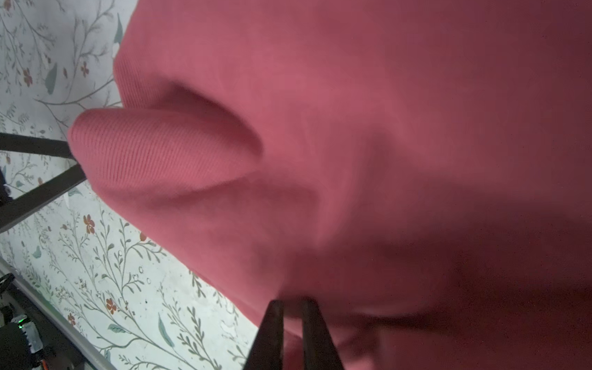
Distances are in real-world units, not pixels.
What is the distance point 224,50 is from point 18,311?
16.74 inches

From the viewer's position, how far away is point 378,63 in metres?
0.076

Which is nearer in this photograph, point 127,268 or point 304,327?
point 304,327

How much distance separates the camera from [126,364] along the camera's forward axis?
0.229 m

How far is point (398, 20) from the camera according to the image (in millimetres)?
74

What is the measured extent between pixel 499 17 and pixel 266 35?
0.240 ft

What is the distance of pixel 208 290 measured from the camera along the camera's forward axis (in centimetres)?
16.9

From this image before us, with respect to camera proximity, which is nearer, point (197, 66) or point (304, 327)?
point (304, 327)

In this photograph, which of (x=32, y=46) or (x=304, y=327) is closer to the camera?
(x=304, y=327)

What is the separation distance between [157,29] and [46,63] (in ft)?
0.708

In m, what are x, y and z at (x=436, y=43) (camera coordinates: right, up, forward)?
(0.044, 0.042, 0.073)

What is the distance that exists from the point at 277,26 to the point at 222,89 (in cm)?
3.5

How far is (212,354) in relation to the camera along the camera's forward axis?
176 millimetres

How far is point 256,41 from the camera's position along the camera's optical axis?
0.084 meters

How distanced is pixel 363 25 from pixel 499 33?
0.041m

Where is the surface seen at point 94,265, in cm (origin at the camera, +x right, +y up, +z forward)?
(-20.1, -7.5, 23.1)

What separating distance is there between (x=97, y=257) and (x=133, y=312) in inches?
2.51

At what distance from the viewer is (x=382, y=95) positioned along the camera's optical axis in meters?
0.077

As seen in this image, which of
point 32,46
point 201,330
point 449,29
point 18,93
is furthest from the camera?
point 18,93

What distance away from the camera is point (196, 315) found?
0.584 feet

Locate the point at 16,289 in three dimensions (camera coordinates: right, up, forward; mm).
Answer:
(-370, -130, 306)

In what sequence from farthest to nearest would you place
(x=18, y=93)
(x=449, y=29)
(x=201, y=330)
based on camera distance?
(x=18, y=93) > (x=201, y=330) > (x=449, y=29)

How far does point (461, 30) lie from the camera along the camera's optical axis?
0.236 feet
